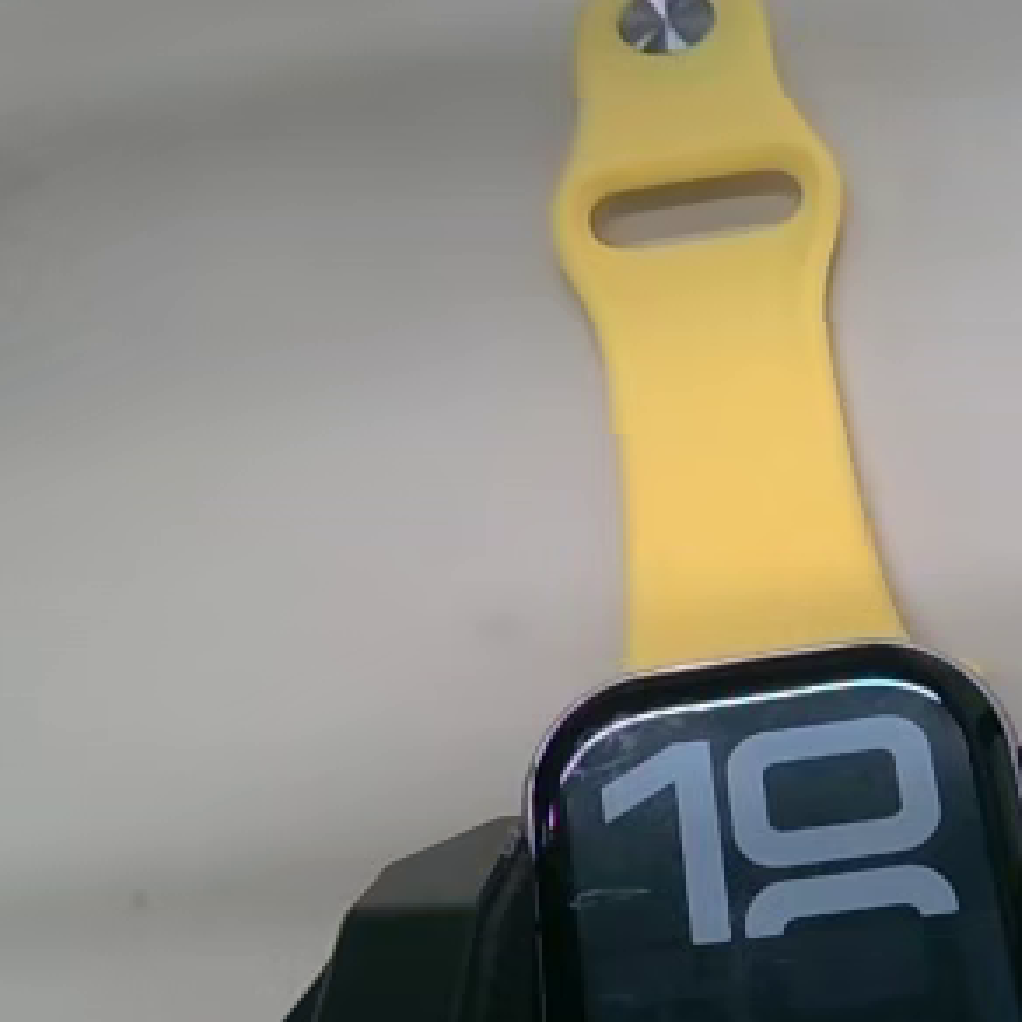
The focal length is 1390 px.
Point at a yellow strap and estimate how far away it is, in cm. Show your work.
Location: (750, 523)
Edges: (595, 326), (824, 295)
Size in pixels = √((824 - 595)² + (326 - 295)²) = 231 px
Physical size ≈ 2.1 cm
Distance from the camera = focal length · physical size / size in pixels = 1390 · 2.1 / 231 = 12.6 cm
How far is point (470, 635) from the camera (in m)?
0.12
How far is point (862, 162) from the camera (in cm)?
13.6
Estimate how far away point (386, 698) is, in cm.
11.5
